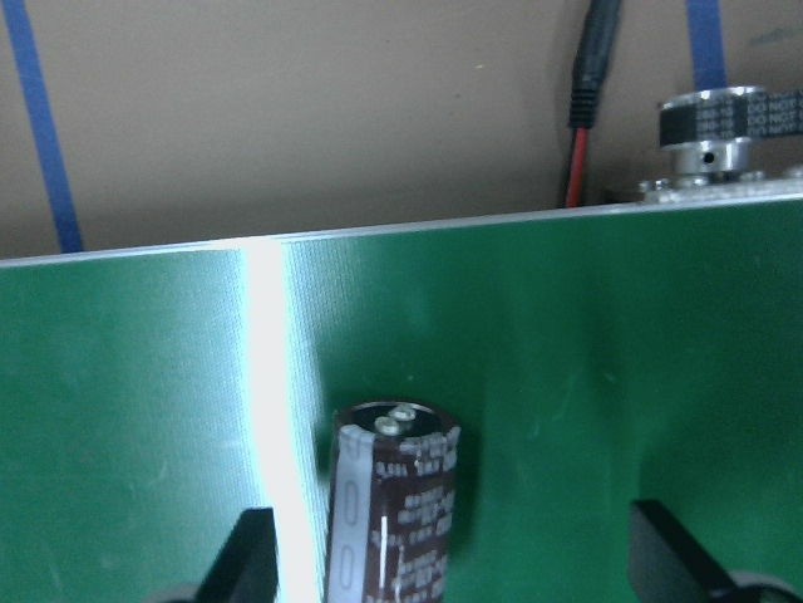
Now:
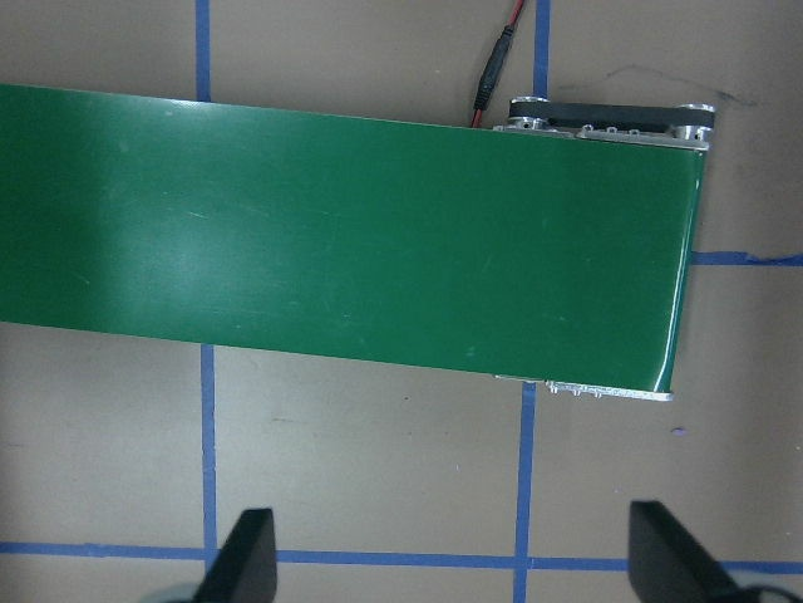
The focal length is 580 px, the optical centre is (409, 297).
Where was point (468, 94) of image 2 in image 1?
[552, 100]
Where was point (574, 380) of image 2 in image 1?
out of view
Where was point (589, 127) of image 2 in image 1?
out of view
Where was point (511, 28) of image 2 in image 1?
out of view
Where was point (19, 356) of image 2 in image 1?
out of view
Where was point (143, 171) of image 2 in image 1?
out of view
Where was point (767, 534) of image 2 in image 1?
out of view
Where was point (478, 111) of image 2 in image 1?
[580, 131]
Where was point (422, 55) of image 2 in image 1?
[442, 41]
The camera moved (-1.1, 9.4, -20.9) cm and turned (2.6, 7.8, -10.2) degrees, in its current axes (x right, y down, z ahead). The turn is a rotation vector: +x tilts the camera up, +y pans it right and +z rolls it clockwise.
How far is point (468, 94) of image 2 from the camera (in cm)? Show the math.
Match in image 1: (552, 100)
Lens distortion: small
With the camera's turn undone = (552, 100) rotated by (-2.6, -7.8, 10.2) degrees = (498, 154)
Parallax in y = 154 − 94 = 60 px
Pixels from centre = 154 − 297 = -143 px
Depth = (focal length × move down − pixels from centre × move ahead) / parallax = (580 × 9.4 − (-143) × (-20.9)) / 60 = (5452 − 2988.7) / 60 = 2463.3 / 60 = 41.1 cm
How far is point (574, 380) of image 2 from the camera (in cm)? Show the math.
Match in image 1: out of view, so can't triangulate
Depth by eye ≈ 36.9 cm
